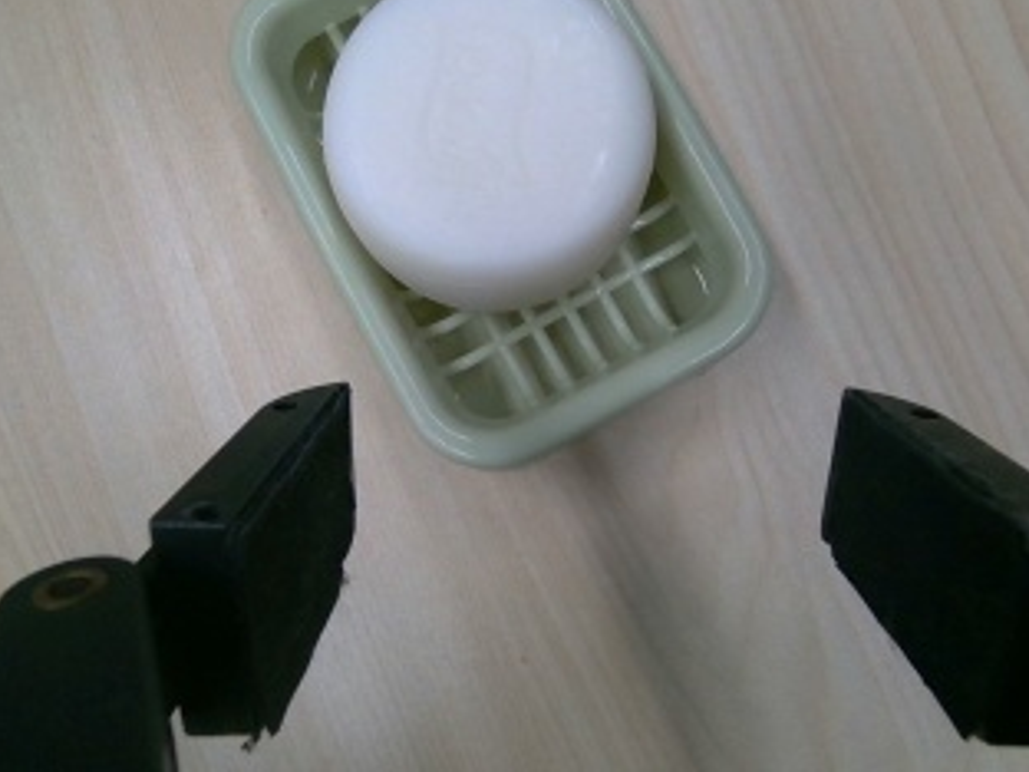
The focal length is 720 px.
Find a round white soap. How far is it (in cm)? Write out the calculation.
Position in the image: (486, 136)
Edges: (324, 145), (654, 145)
Apparent span = 654 - 324 = 330 px
Real span ≈ 6.2 cm
Depth = focal length * real span / apparent span = 720 * 6.2 / 330 = 13.5 cm
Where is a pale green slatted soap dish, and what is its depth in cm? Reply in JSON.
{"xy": [664, 357], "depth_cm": 14.8}
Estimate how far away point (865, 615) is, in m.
0.174
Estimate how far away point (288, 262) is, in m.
0.187
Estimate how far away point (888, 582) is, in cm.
8.4
